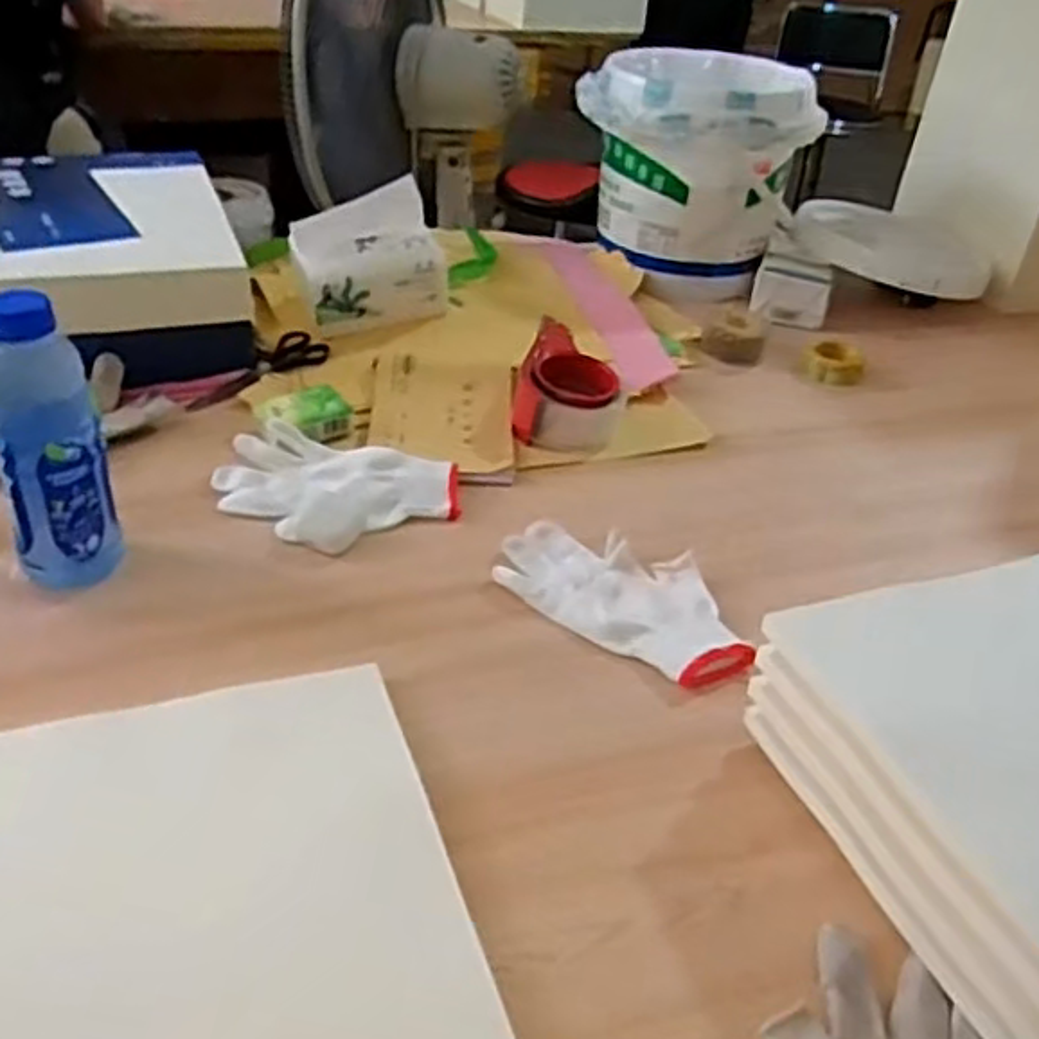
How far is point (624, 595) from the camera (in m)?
0.74
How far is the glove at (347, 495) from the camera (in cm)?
82.7
